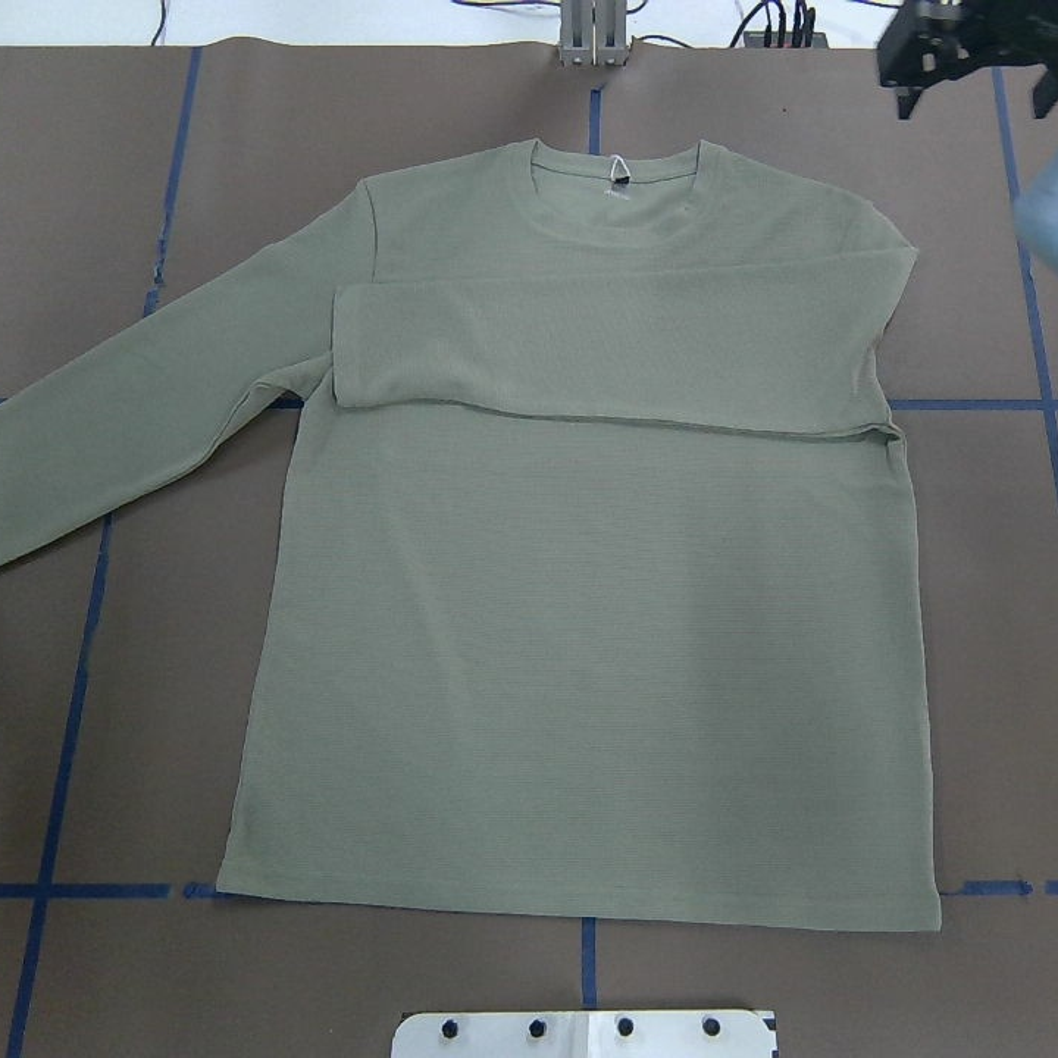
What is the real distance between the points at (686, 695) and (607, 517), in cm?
16.2
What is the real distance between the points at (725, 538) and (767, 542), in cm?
3.6
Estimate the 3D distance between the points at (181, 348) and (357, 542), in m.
0.250
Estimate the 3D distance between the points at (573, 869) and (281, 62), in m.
0.824
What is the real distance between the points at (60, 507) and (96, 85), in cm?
45.7
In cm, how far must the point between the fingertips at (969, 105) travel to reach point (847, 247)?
26.1
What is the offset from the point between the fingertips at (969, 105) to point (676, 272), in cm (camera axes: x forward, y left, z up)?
25.7, 18.1, -4.8
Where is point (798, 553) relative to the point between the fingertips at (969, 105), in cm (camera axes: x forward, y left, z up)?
16.6, 8.5, -30.3
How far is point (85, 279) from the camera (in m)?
0.938
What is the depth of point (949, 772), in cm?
79.3
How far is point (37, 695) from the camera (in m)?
0.803
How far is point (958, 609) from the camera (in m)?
0.836
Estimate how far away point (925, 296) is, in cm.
94.0
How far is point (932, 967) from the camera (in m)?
0.741
